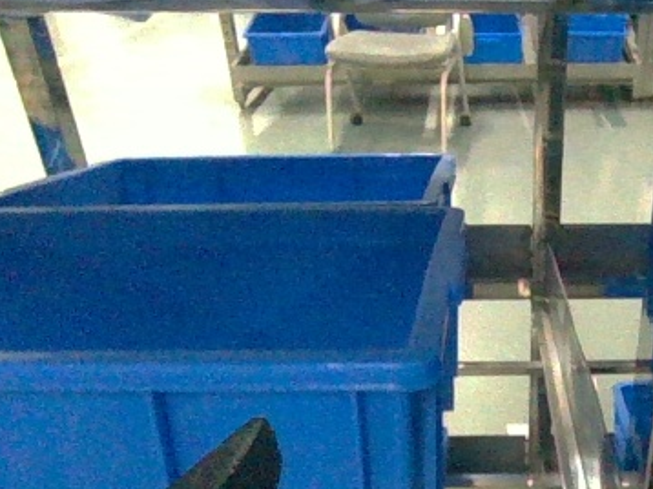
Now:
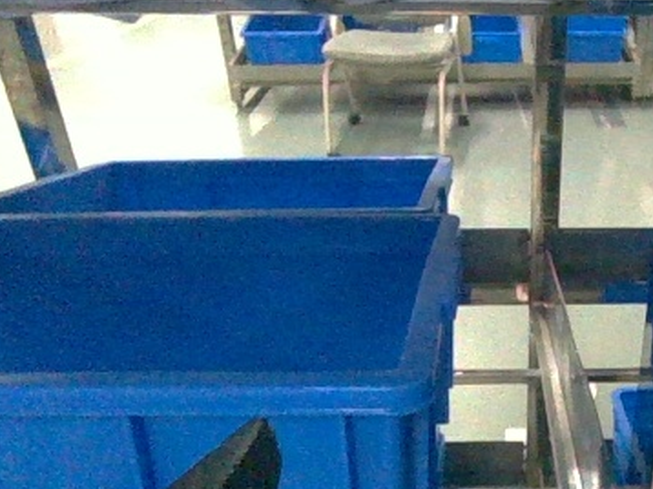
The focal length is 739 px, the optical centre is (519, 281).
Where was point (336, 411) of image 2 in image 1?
[348, 387]
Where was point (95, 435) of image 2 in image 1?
[117, 412]
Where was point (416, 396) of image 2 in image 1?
[426, 374]
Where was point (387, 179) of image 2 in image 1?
[392, 175]
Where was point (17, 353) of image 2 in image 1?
[31, 342]
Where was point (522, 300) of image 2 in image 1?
[524, 295]
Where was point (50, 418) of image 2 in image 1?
[74, 395]
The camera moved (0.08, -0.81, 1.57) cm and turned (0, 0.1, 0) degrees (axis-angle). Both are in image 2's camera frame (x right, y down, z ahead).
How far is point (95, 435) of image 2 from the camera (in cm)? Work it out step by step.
Same point in image 1: (117, 412)
Lens distortion: small
Corrected for the turn = (117, 412) rotated by (0, -0.1, 0) degrees = (115, 412)
Disparity in y = 412 - 435 = -23 px
Pixels from centre = 412 - 281 = 131 px
Depth = (focal length * move down - pixels from centre * move ahead) / disparity = (739 * (-0.81) - 131 * 1.57) / (-23) = (-598.59 - 205.67) / (-23) = -804.26 / (-23) = 35.0 cm
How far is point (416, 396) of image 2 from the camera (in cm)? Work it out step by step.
Same point in image 1: (426, 374)
Lens distortion: small
Corrected for the turn = (426, 374) rotated by (0, -0.1, 0) degrees = (425, 374)
Disparity in y = 374 - 396 = -22 px
Pixels from centre = 374 - 281 = 93 px
Depth = (focal length * move down - pixels from centre * move ahead) / disparity = (739 * (-0.81) - 93 * 1.57) / (-22) = (-598.59 - 146.01) / (-22) = -744.6 / (-22) = 33.8 cm
